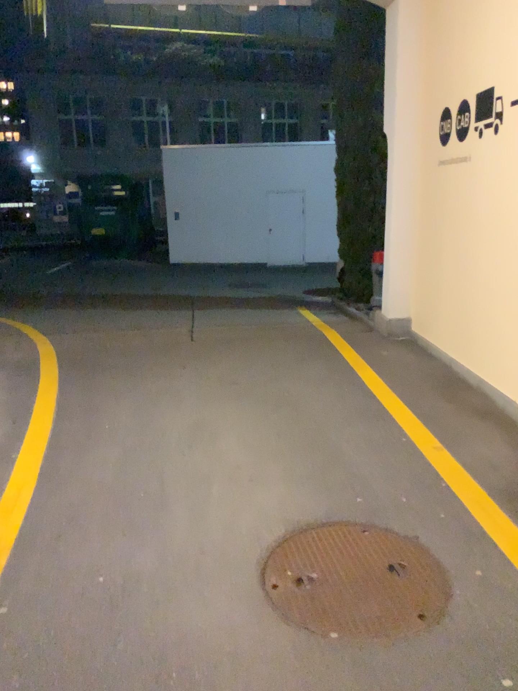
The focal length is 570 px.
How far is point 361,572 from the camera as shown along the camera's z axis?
233 cm

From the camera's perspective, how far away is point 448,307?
4918mm

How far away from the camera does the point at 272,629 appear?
6.64ft

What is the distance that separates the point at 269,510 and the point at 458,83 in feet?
12.1

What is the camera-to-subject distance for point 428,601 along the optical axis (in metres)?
2.14

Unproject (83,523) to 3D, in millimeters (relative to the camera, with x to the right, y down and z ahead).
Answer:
(-829, 884, 2711)

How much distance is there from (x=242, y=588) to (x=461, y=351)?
3.15m

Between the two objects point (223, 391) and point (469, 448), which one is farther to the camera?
point (223, 391)

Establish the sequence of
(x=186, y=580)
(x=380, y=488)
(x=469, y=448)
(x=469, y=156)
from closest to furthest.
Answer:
(x=186, y=580) → (x=380, y=488) → (x=469, y=448) → (x=469, y=156)

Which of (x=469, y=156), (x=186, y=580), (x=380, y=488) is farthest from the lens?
(x=469, y=156)

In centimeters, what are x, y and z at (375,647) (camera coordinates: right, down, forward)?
(40, 105, 193)

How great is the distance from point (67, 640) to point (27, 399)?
2.79m

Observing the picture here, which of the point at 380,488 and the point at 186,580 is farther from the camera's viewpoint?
the point at 380,488

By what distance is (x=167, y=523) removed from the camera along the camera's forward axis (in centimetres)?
270

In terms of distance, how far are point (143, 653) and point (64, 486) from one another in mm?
1360

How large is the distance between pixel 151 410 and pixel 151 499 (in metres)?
1.28

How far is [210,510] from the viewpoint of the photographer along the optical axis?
2.82 metres

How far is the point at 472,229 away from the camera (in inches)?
177

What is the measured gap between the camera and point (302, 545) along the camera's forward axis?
2.51 m

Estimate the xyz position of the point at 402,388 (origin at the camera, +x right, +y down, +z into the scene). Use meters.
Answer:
(1.13, 0.40, 4.46)

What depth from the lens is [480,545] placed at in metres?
2.48

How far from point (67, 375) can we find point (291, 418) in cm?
213
